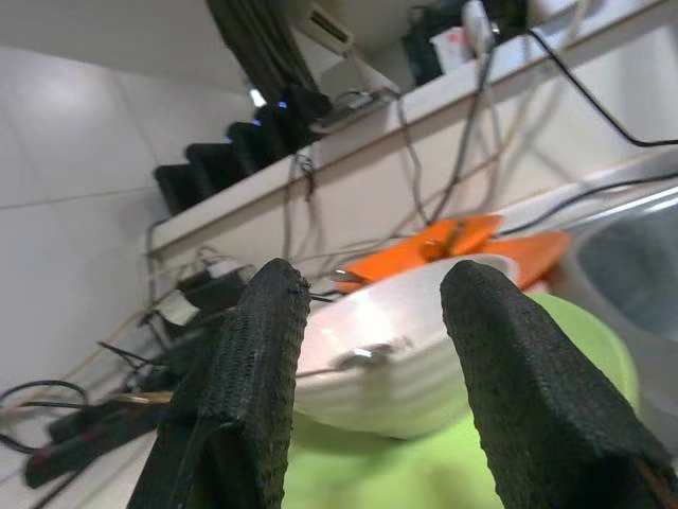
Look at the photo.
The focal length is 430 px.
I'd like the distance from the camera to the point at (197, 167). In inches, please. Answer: Somewhere near 30.6 inches.
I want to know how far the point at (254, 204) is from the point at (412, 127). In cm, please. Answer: 29.8 centimetres or so.
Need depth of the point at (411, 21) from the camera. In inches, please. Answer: The depth is 24.6 inches.
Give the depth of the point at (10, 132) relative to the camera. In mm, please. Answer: 676 millimetres, roughly.
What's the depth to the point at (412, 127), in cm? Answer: 60.0 centimetres.
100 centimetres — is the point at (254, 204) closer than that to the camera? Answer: yep
